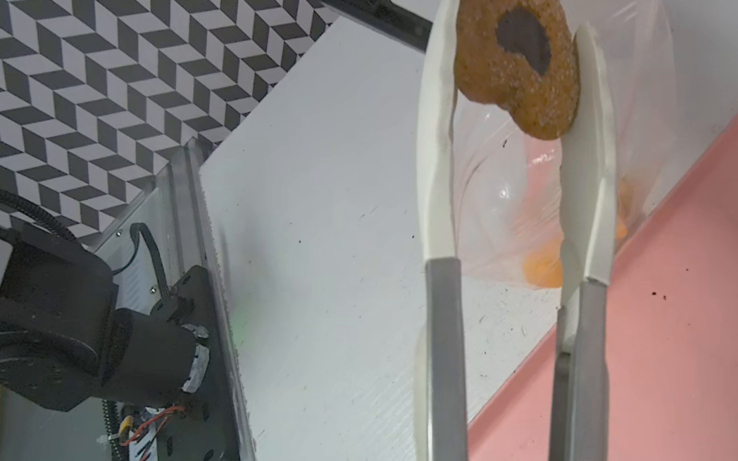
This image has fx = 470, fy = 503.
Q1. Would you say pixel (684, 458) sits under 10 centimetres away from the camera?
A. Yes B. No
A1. B. No

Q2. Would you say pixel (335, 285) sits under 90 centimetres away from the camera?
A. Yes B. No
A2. A. Yes

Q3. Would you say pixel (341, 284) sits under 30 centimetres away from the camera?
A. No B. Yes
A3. A. No

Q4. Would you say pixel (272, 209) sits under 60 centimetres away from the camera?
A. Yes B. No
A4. A. Yes

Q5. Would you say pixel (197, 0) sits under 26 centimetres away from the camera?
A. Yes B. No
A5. B. No

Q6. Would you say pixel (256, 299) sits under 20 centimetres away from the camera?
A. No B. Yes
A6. A. No

